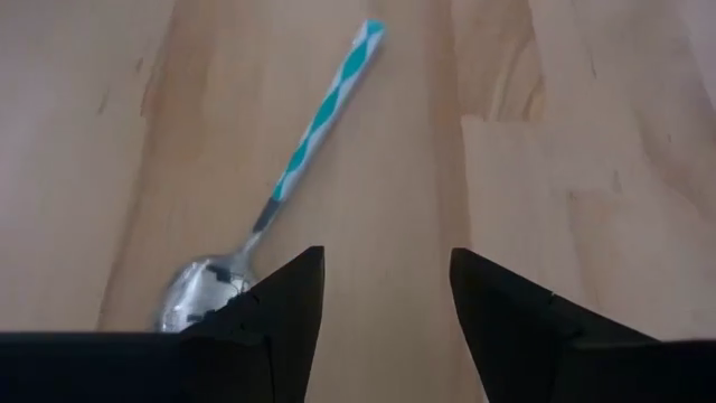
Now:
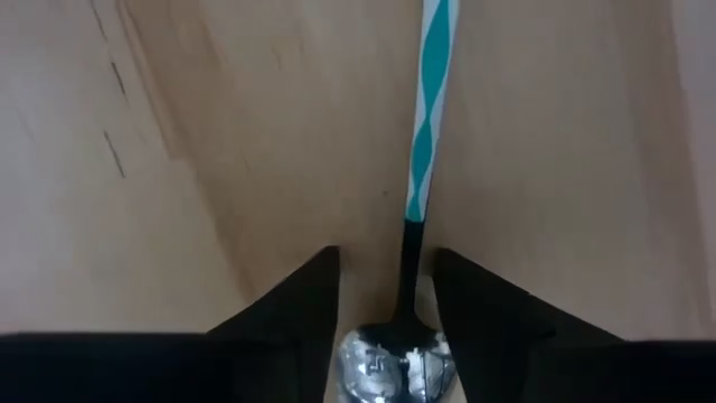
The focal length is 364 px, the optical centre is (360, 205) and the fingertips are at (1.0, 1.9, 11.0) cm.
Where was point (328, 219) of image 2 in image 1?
[220, 190]
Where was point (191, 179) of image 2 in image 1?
[144, 132]
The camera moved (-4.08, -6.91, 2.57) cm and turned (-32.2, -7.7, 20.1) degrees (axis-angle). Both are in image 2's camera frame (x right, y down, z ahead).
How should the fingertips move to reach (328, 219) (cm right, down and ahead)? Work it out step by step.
Match in image 1: (220, 190)
Lens distortion: small
Without the rotation = (220, 190) rotated by (32.2, 7.7, -20.1) degrees = (221, 18)
Shift in y = 18 - 219 = -201 px
Pixels from centre = 18 - 205 = -187 px
Depth = (focal length * move down - pixels from centre * move ahead) / shift = (364 * (-6.91) - (-187) * 2.57) / (-201) = (-2515.24 - (-480.59)) / (-201) = -2034.65 / (-201) = 10.1 cm
Right of the camera = (x - centre x) * depth / focal length = (328 - 360) * 10.1 / 364 = -0.9 cm
Down from the camera = (y - centre y) * depth / focal length = (219 - 205) * 10.1 / 364 = 0.4 cm
From the fingertips = (right, down, depth) - fingertips = (-0.9, 0.4, 10.1) - (1.0, 1.9, 11.0) = (-1.9, -1.5, -0.9) cm
Between the fingers? maybe
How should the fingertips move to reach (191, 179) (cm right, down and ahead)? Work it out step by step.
Match in image 1: (144, 132)
Lens distortion: small
Without the rotation = (144, 132) rotated by (32.2, 7.7, -20.1) degrees = (111, -17)
Shift in y = -17 - 179 = -196 px
Pixels from centre = -17 - 205 = -222 px
Depth = (focal length * move down - pixels from centre * move ahead) / shift = (364 * (-6.91) - (-222) * 2.57) / (-196) = (-2515.24 - (-570.54)) / (-196) = -1944.7 / (-196) = 9.9 cm
Right of the camera = (x - centre x) * depth / focal length = (191 - 360) * 9.9 / 364 = -4.6 cm
Down from the camera = (y - centre y) * depth / focal length = (179 - 205) * 9.9 / 364 = -0.7 cm
From the fingertips = (right, down, depth) - fingertips = (-4.6, -0.7, 9.9) - (1.0, 1.9, 11.0) = (-5.6, -2.6, -1.1) cm
Between the fingers? no
